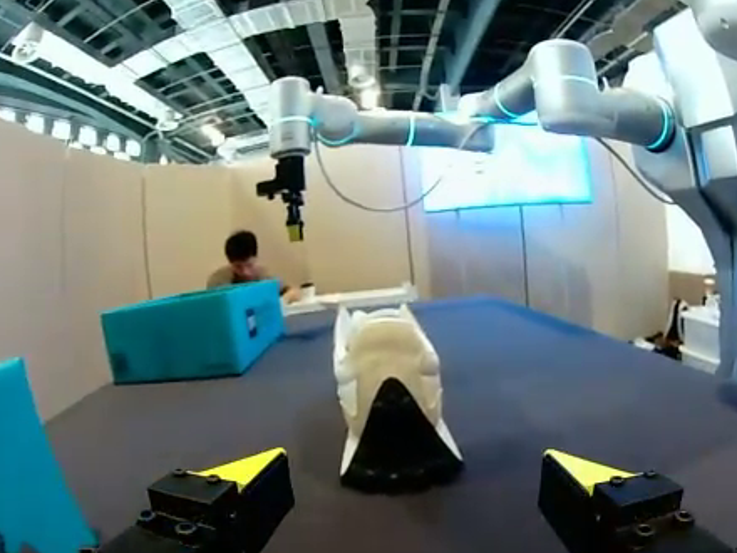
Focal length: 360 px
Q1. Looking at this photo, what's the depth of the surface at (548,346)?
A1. around 0.520 metres

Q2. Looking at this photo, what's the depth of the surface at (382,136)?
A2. around 0.862 metres

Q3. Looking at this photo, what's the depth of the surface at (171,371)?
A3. around 0.552 metres

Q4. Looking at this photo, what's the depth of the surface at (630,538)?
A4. around 0.042 metres

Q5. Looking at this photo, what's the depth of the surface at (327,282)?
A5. around 2.658 metres

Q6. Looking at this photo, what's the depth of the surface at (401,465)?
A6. around 0.219 metres

